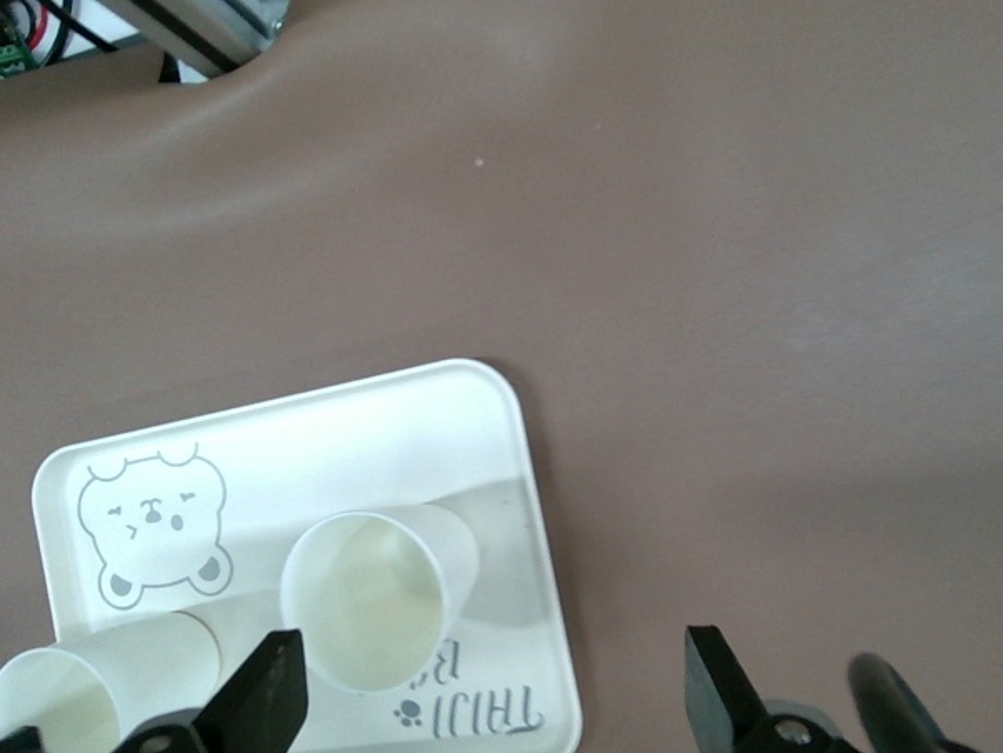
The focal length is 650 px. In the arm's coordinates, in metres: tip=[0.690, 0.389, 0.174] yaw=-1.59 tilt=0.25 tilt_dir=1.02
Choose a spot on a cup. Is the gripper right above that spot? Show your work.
Cup: at (375, 582)
Where the gripper would land: (587, 519)
Error right in the image ≈ -0.108 m
Error up in the image ≈ -0.031 m
Image right, in the arm's axes = (cos(yaw), sin(yaw)) = (cos(-1.59), sin(-1.59)) = (-0.019, -1.000)
Image up, in the arm's axes = (-sin(yaw), cos(yaw)) = (1.000, -0.019)
Move = error right × image right + error up × image up = -0.108 × (-0.019, -1.000) + (-0.031) × (1.000, -0.019) = (-0.029, 0.109) m
Goal = tip + move = (0.690, 0.389) + (-0.029, 0.109) = (0.661, 0.498) m
Length of the move = √((-0.029)² + 0.109²) = 0.113 m
Lined up (within 0.02 m)? 0.113 ≥ 0.02, so no
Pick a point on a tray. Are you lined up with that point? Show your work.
Tray: at (239, 478)
Where the gripper would land: (587, 519)
Error right in the image ≈ -0.201 m
Error up in the image ≈ 0.020 m
Image right, in the arm's axes = (cos(yaw), sin(yaw)) = (cos(-1.59), sin(-1.59)) = (-0.019, -1.000)
Image up, in the arm's axes = (-sin(yaw), cos(yaw)) = (1.000, -0.019)
Move = error right × image right + error up × image up = -0.201 × (-0.019, -1.000) + 0.020 × (1.000, -0.019) = (0.024, 0.201) m
Goal = tip + move = (0.690, 0.389) + (0.024, 0.201) = (0.714, 0.590) m
Length of the move = √(0.024² + 0.201²) = 0.202 m
Lined up (within 0.02 m)? 0.202 ≥ 0.02, so no
